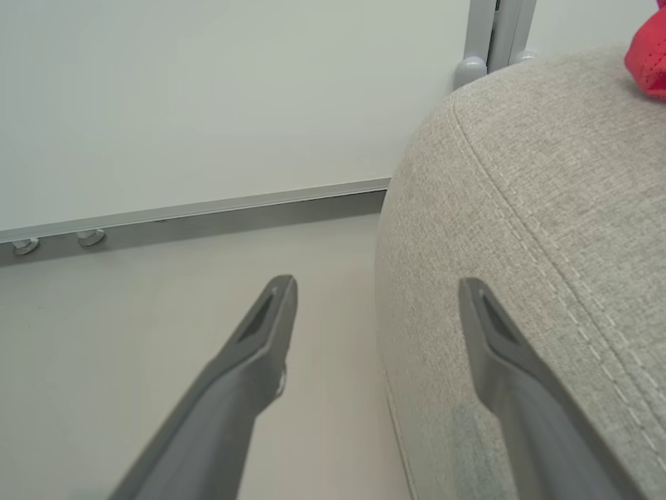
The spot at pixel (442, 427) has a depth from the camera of 0.171 m.
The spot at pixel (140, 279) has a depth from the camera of 0.598 m.
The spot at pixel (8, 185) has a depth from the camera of 0.529 m.
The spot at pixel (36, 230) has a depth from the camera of 0.581 m.
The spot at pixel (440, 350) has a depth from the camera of 0.173 m.
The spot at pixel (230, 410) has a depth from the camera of 0.072 m.
